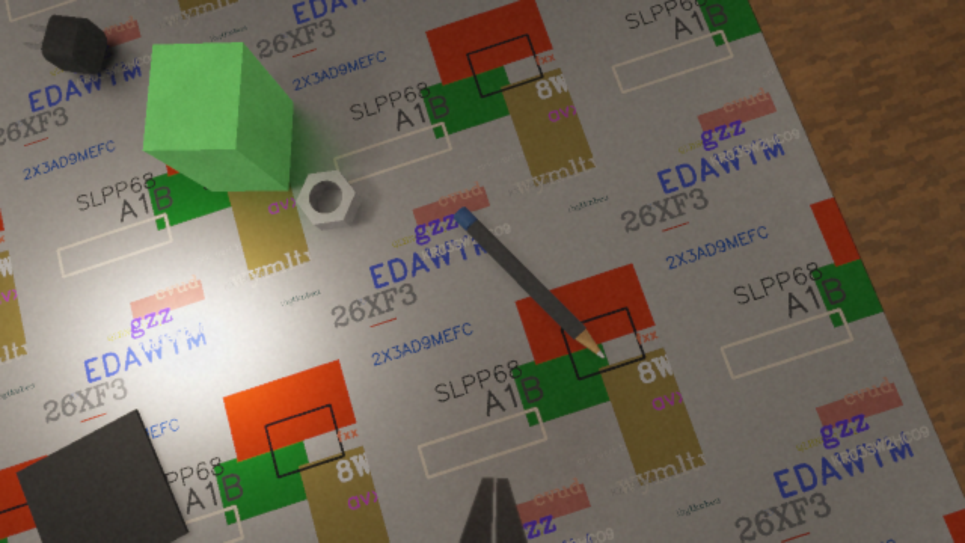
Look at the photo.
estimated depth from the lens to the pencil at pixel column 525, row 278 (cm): 37.6
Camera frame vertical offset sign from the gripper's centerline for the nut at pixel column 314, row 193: up
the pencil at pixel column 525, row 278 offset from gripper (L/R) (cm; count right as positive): 1.5
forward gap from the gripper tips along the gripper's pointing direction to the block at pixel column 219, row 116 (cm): 20.8
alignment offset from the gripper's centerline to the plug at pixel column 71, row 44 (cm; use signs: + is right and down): -27.3, -14.4
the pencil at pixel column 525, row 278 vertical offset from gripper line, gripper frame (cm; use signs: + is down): -0.2
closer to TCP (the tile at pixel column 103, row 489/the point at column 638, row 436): point at column 638, row 436
